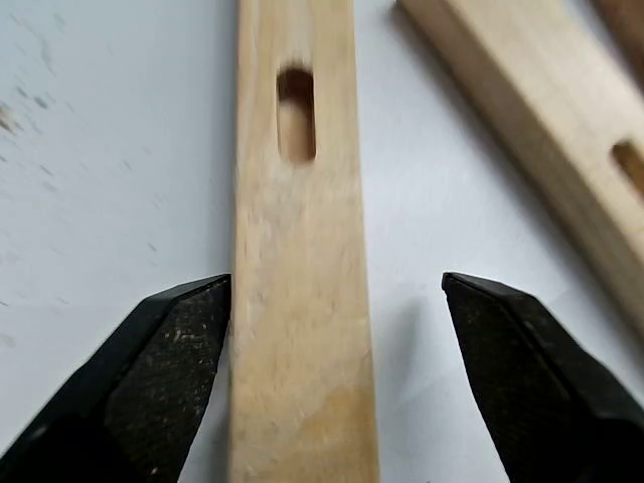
Q1. How far does the camera sit from the loose leg located at [297, 226]?
A1. Its depth is about 8.6cm.

Q2. How far off is the spot at pixel [430, 301] from whoever took this picture?
A2. About 10.7cm.

Q3. Give the depth of the spot at pixel [422, 410] relative to the camera.
A3. 9.9cm, roughly.

Q4. Camera distance of the spot at pixel [180, 231]?
A4. The depth is 10.4cm.

